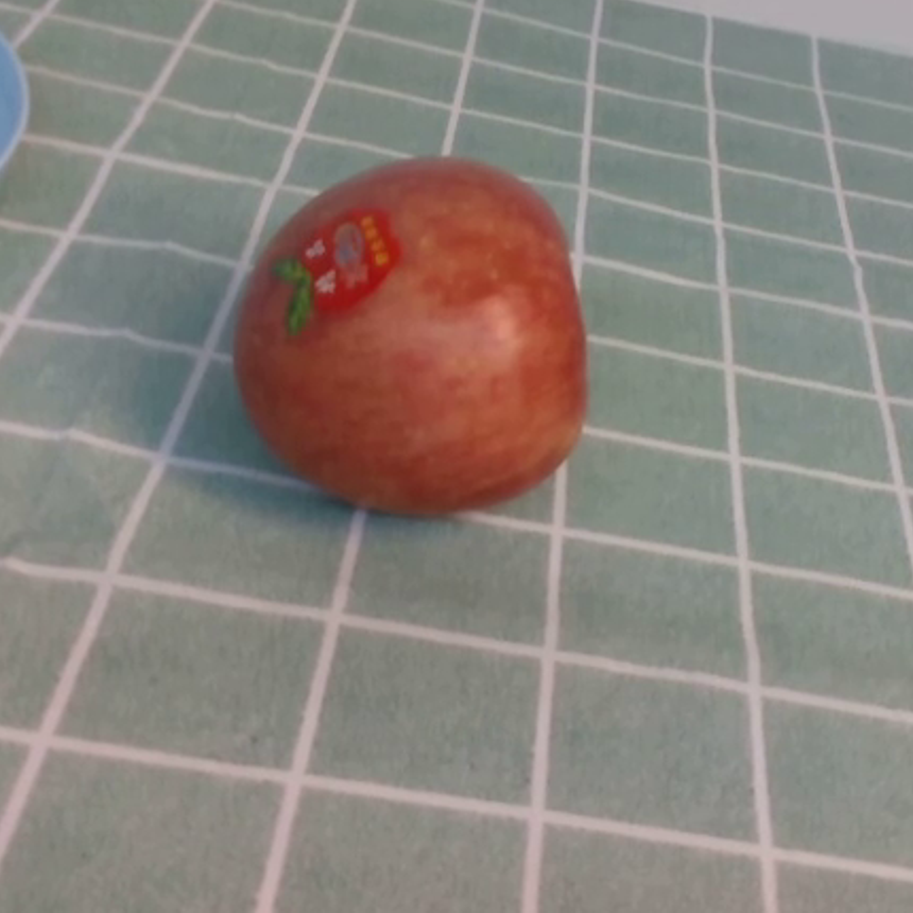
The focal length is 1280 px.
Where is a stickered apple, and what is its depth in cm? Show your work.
Pixel: (410, 334)
Edge pixels: (409, 162), (409, 514)
Span in the image = 514 − 162 = 352 px
Real span ≈ 8.4 cm
Distance = focal length × real span ÷ span in the image = 1280 × 8.4 ÷ 352 = 30.5 cm
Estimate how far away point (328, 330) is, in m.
0.285
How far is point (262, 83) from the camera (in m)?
0.455
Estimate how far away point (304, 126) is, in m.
0.442
